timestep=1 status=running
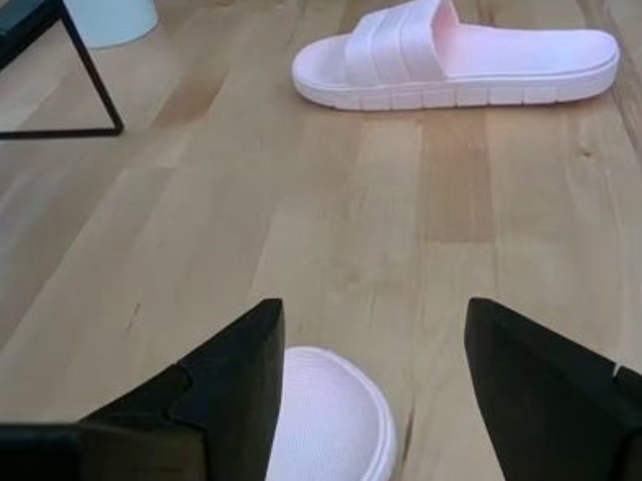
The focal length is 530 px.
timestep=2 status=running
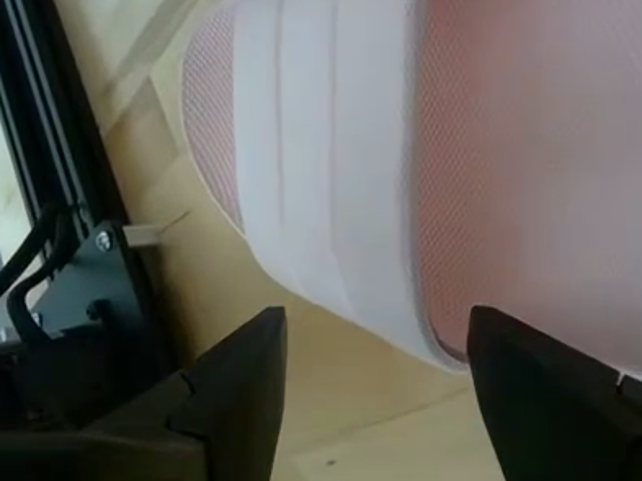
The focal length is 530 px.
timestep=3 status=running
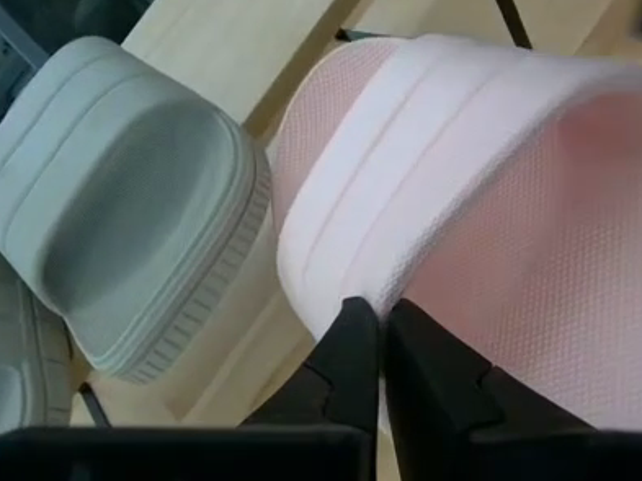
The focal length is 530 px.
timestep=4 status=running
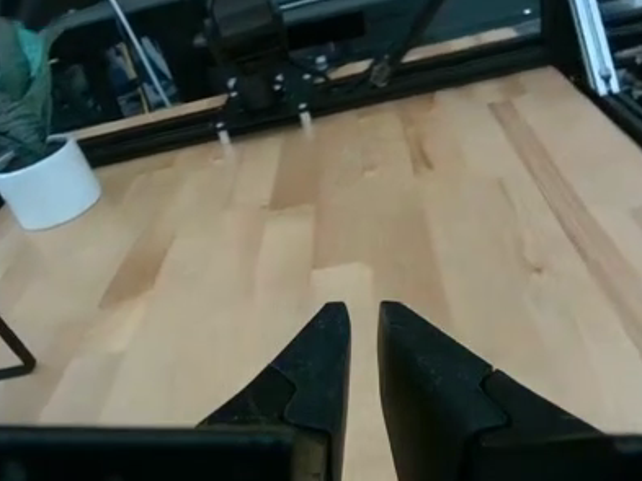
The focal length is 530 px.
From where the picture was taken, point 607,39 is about 562 millimeters away.
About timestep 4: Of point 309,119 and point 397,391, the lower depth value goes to point 397,391.
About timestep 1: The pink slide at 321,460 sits 210 millimeters from the camera.
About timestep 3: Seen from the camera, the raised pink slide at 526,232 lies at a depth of 145 millimeters.
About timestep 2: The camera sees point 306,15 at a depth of 104 millimeters.
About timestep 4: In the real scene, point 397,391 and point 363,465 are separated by 210 millimeters, point to point.
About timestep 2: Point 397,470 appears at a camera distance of 169 millimeters.
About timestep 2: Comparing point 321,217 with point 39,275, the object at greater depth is point 39,275.
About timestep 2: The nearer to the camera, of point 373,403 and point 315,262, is point 315,262.
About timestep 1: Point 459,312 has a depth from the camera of 289 millimeters.
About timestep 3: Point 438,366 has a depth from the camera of 75 millimeters.
